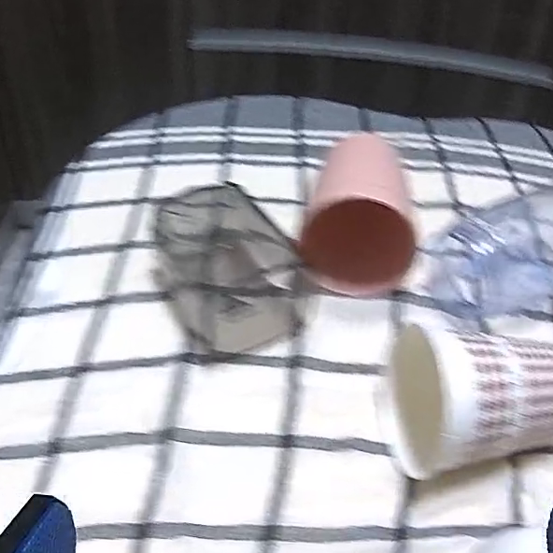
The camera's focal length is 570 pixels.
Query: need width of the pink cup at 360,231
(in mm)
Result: 62 millimeters
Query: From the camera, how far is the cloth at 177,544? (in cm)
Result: 24.6 centimeters
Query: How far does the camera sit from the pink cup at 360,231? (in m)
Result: 0.335 meters
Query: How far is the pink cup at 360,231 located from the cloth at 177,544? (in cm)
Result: 20.2 centimeters
